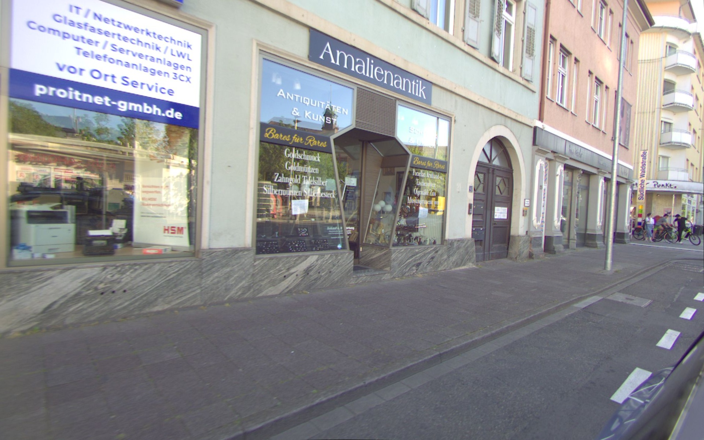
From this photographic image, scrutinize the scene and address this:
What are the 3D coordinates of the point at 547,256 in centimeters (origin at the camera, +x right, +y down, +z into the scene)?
(606, 117, 1104)

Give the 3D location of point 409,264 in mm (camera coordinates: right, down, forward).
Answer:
(1217, 915, 7103)

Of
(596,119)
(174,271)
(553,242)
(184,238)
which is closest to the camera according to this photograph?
(174,271)

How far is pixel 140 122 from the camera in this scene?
185 inches

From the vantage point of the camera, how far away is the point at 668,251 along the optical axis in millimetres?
14669

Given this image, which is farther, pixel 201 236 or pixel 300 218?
pixel 300 218

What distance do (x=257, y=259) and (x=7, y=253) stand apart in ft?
8.31

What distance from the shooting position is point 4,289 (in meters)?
3.32

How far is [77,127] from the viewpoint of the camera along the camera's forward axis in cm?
1011

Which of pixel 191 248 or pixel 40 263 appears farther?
pixel 191 248

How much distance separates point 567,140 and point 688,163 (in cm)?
2926

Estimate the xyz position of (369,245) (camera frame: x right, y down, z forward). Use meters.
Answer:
(0.45, 0.58, 7.25)

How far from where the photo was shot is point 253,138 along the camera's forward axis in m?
4.89

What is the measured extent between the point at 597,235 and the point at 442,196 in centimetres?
1109

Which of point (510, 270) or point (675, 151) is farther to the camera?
point (675, 151)

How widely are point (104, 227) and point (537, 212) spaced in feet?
35.4

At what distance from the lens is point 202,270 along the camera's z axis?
4.47 meters

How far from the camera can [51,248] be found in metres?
4.04

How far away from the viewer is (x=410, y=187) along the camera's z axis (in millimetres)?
9843

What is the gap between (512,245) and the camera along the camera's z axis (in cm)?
1059

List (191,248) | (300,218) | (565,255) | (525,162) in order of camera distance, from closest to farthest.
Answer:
1. (191,248)
2. (300,218)
3. (525,162)
4. (565,255)

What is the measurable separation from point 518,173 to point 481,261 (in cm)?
320

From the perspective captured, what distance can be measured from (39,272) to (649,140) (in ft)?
132
